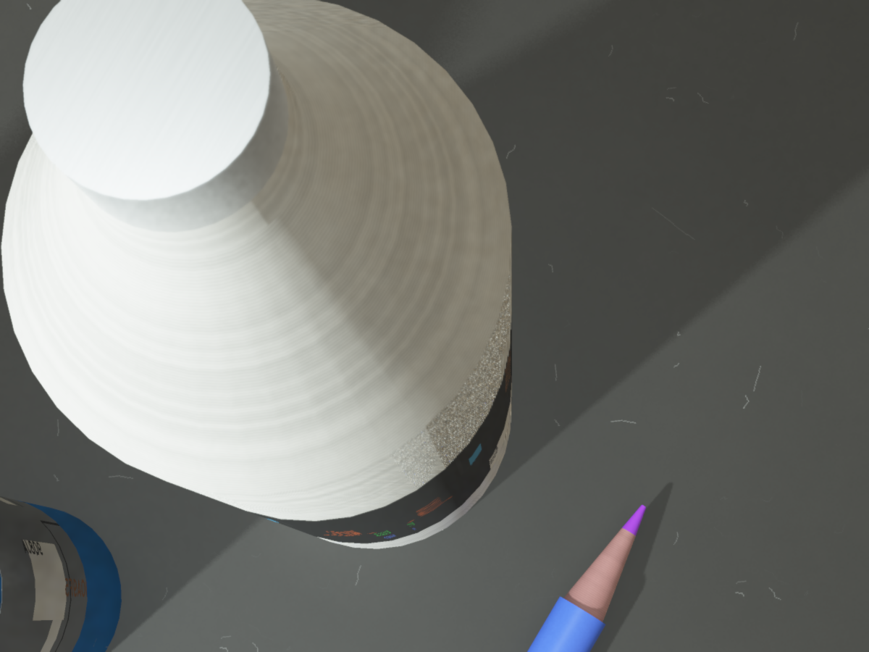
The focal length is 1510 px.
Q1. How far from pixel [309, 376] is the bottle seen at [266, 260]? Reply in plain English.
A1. roughly 2.7 cm

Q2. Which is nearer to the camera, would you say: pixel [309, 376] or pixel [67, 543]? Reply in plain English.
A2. The closer one is pixel [309, 376].

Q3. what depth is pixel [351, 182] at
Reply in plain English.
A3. The depth is 21.6 cm.

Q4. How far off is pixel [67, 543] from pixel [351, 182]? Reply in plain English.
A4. Straight line: 25.6 cm.

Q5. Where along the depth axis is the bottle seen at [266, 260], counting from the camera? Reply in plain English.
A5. Depth: 20.9 cm.

